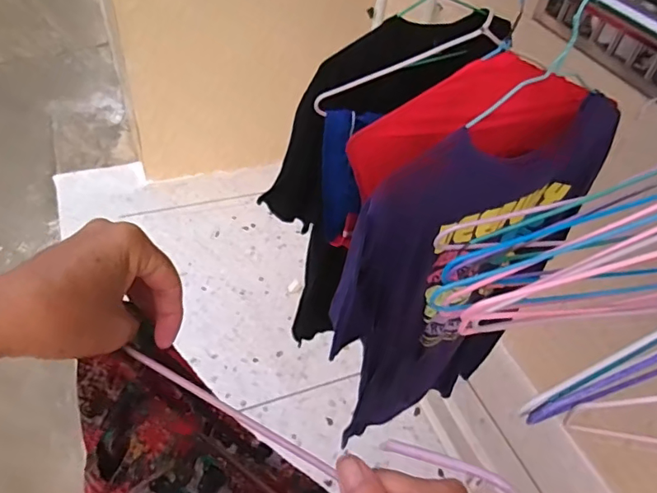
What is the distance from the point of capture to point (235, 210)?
201.3cm

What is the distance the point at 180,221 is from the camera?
201.2 cm

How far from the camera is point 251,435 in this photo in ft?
1.188

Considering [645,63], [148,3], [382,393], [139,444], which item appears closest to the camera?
[139,444]

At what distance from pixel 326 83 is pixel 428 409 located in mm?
1138

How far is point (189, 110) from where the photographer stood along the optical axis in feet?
6.227

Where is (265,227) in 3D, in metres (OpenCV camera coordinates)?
(-0.248, -0.075, 1.970)

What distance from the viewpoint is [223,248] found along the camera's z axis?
6.205 ft

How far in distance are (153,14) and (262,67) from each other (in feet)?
1.284

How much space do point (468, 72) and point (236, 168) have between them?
1557 mm

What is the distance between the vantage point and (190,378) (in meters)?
0.357

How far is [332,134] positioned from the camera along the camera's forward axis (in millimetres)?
685

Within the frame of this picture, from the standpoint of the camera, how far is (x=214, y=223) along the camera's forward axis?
1989 mm

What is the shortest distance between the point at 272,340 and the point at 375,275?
1055mm

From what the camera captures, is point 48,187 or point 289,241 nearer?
point 289,241

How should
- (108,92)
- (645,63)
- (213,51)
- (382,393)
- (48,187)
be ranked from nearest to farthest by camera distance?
(382,393) → (645,63) → (213,51) → (48,187) → (108,92)

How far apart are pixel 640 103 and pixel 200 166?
1538 millimetres

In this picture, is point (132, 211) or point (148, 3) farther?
point (132, 211)

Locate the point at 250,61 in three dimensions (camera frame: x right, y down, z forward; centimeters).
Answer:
(-27.9, -65.8, 179.5)

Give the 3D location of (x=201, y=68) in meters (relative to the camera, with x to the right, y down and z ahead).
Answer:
(-0.450, -0.632, 1.788)

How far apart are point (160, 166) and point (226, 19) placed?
25.70 inches

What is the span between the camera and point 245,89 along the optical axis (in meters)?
1.860

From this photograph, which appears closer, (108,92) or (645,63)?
(645,63)
